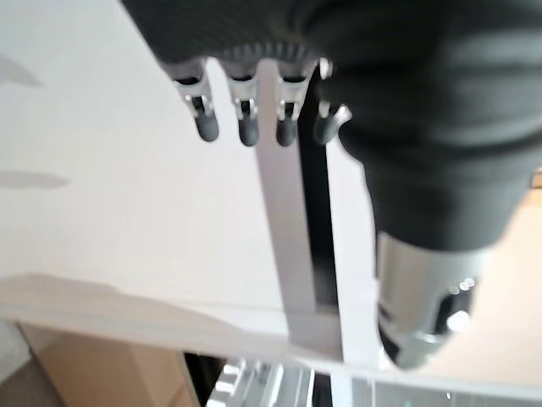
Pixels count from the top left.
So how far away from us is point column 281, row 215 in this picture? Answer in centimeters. 35.2 cm
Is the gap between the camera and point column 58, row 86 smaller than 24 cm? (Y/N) N
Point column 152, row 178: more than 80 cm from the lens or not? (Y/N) N
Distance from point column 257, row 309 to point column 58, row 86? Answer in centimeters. 43.8 cm
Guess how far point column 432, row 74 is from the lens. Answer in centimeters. 4.3 cm
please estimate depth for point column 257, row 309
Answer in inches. 16.8 in
